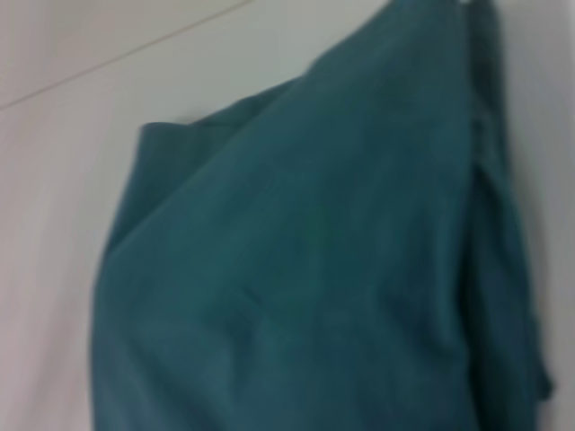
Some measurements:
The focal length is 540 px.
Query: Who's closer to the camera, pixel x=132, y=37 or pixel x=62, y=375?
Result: pixel x=62, y=375
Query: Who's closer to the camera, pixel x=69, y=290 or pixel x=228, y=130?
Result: pixel x=228, y=130
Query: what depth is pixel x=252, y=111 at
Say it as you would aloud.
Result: fourteen inches
